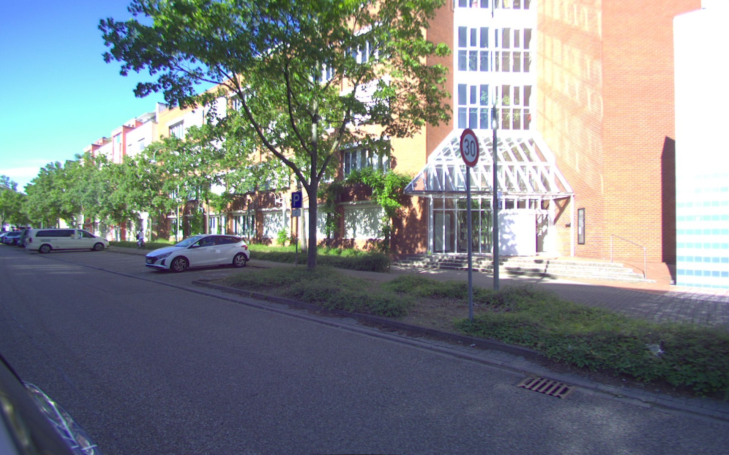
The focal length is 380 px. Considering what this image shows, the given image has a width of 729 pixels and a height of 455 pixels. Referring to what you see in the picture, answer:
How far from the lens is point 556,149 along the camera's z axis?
787 inches

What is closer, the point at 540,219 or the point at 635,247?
the point at 635,247

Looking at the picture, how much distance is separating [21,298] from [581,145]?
2111 centimetres

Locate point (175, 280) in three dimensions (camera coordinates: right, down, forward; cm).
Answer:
(-598, 172, 1235)

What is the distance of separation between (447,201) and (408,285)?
13465 millimetres

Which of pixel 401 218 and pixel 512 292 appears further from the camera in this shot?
pixel 401 218

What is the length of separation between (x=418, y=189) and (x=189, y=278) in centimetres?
1208

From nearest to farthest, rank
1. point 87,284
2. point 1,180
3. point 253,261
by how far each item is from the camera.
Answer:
point 87,284 < point 253,261 < point 1,180

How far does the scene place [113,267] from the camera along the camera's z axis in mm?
17366

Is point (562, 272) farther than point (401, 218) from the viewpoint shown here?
No

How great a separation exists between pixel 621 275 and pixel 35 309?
54.3 ft

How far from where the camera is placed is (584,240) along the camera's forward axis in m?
17.7

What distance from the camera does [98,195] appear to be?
125ft

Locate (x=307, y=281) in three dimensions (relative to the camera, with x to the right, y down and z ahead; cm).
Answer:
(-119, 125, 872)

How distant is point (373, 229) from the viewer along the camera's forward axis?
894 inches

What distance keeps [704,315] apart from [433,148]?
14.9m

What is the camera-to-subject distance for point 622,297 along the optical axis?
8.85 metres

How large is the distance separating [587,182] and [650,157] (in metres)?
2.56

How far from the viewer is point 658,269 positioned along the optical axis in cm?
1384

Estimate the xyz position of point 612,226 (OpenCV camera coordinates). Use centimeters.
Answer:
(1100, -1, 1645)

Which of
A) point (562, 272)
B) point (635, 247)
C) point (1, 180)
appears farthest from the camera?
point (1, 180)

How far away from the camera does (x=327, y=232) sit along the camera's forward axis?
23429mm

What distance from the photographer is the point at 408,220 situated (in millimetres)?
20624
